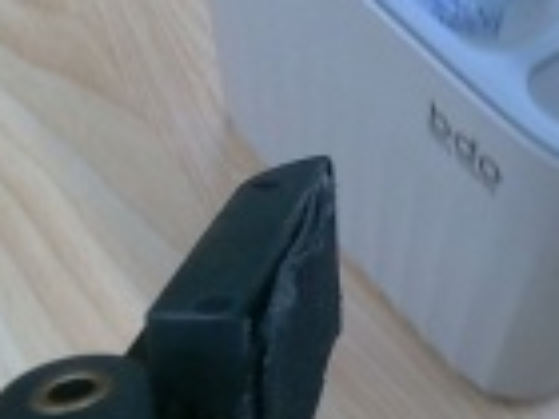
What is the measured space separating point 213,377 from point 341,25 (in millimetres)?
121

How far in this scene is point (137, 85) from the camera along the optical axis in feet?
0.991

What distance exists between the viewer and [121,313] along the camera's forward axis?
25.5 cm

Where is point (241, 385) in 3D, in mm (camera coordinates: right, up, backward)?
(-2, -14, -71)

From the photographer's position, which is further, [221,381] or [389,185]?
[389,185]

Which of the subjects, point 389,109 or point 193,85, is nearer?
point 389,109

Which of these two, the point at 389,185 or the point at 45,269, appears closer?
the point at 389,185

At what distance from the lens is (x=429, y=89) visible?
16.4 centimetres

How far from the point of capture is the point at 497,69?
0.499ft

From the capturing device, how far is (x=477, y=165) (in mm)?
164

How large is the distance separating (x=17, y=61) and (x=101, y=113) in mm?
36

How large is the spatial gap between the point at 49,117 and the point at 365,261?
0.375 ft

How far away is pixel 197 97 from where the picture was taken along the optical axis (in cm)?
29.9

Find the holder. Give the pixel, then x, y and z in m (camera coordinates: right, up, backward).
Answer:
[477,153], at (0.038, 0.011, -0.162)

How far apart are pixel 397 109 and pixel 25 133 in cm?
15.0

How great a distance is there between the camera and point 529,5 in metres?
0.169

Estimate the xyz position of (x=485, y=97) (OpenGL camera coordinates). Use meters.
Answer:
(0.037, 0.020, -0.151)

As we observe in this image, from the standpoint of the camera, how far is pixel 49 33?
316 millimetres
